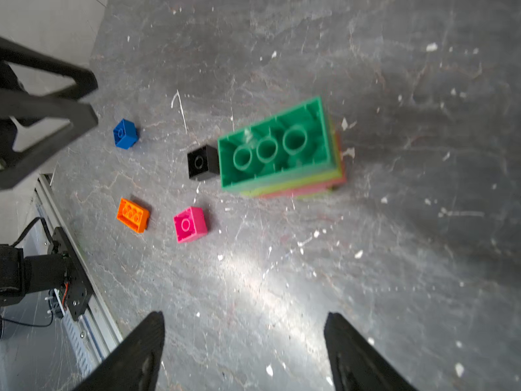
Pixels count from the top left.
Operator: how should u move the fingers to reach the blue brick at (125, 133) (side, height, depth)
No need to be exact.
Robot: Left: 193 millimeters, up: 16 millimeters, forward: 283 millimeters.
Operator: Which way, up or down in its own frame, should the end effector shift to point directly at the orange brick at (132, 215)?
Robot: Down.
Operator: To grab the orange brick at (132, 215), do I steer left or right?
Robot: Left.
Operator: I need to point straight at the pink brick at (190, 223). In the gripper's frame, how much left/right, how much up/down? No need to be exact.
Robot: Left: 69 millimeters, down: 52 millimeters.
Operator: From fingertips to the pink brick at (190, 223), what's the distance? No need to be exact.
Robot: 174 millimeters.
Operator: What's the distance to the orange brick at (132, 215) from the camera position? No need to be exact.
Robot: 330 millimeters.
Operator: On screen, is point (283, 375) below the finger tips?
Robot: Yes.
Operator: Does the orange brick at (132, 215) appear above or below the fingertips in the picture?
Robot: Above.
